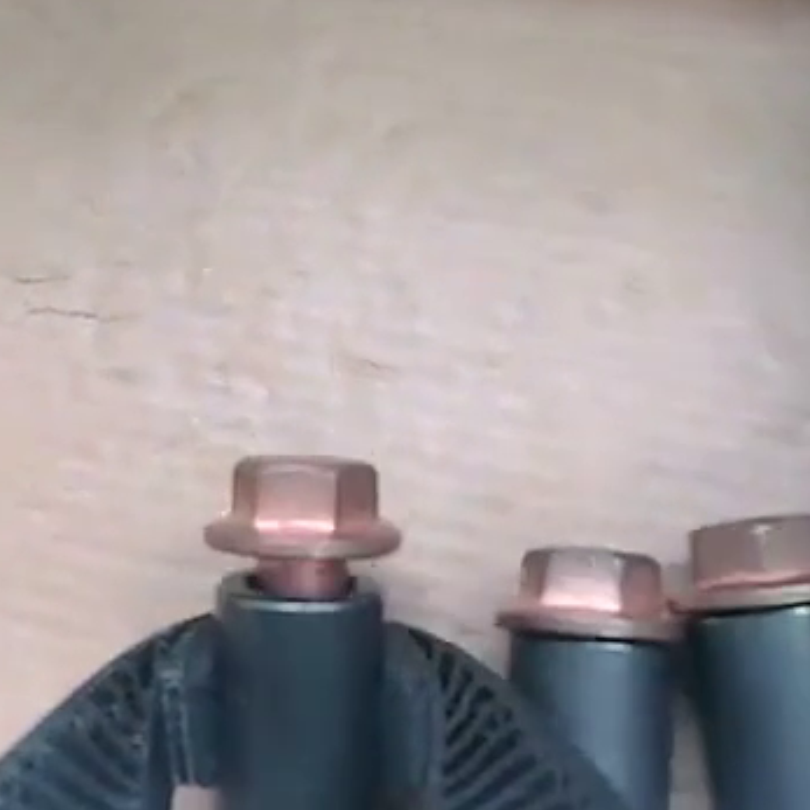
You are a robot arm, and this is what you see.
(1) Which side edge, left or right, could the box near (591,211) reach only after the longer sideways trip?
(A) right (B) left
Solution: B
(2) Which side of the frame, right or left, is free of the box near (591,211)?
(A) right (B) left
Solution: B
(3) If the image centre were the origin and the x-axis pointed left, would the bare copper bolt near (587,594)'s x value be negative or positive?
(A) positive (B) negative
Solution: B
